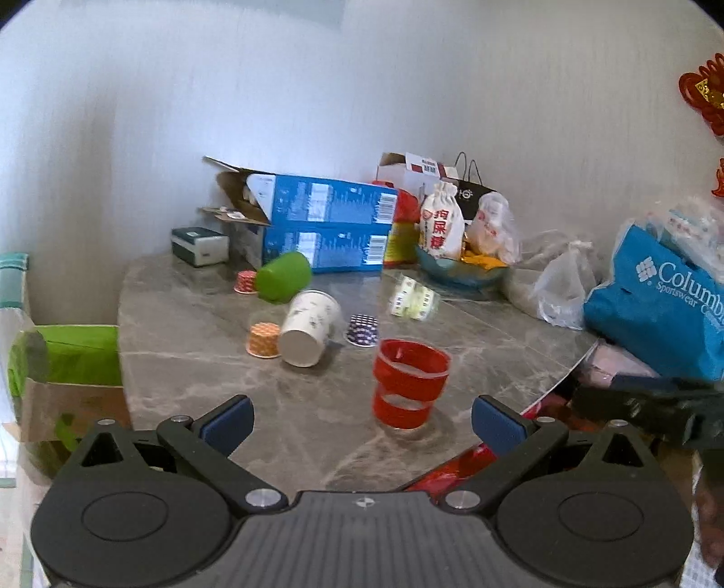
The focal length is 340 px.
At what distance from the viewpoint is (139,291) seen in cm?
49.3

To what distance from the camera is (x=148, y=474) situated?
2.34 inches

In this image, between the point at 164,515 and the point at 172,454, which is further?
the point at 172,454

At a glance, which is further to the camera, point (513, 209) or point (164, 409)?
point (513, 209)

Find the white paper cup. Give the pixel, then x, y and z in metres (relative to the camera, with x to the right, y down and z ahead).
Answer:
(310,328), at (-0.056, 0.007, 0.365)

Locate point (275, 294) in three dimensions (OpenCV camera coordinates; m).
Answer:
(-0.141, -0.045, 0.537)

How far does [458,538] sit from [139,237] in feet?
2.79

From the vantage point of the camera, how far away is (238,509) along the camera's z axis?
0.185ft

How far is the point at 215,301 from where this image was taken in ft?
1.65

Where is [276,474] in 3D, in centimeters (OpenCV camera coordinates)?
(-6.7, 11.9, 23.9)

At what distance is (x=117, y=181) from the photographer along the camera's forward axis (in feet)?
1.86

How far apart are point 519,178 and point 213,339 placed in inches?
41.99

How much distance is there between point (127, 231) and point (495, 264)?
85.0 centimetres

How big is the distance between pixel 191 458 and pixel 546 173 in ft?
3.87

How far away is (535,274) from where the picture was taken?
710 millimetres

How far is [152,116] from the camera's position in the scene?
1.805 feet

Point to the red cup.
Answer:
(410,382)

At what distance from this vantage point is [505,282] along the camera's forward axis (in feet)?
2.44

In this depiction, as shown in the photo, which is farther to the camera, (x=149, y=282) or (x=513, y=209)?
(x=513, y=209)
